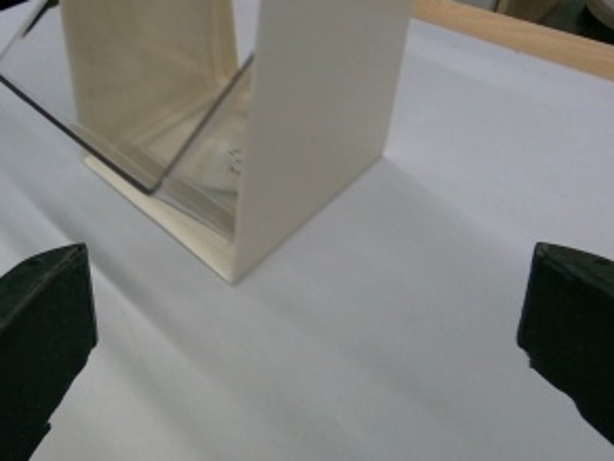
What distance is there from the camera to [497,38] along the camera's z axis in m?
0.40

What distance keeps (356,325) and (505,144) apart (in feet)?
0.53

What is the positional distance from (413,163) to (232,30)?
0.14 m

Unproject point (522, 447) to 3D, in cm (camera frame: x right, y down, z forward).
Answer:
(7.9, 8.0, 17.6)

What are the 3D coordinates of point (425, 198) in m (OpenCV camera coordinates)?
(0.065, -0.017, 0.258)

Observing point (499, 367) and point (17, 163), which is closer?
point (499, 367)

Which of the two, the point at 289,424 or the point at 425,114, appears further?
the point at 425,114

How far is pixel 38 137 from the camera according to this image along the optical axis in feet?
0.95

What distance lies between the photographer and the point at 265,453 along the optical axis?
6.70 inches

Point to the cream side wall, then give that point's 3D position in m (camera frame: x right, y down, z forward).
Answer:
(324, 104), at (0.007, -0.054, 0.197)

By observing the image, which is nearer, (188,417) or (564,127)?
(188,417)

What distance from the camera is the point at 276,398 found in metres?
0.18

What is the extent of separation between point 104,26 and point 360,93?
144 mm

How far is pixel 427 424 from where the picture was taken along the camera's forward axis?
0.590 ft

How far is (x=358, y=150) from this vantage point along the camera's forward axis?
249mm

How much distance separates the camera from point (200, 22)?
284 mm

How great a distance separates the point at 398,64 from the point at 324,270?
108 mm

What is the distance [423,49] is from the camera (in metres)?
0.36
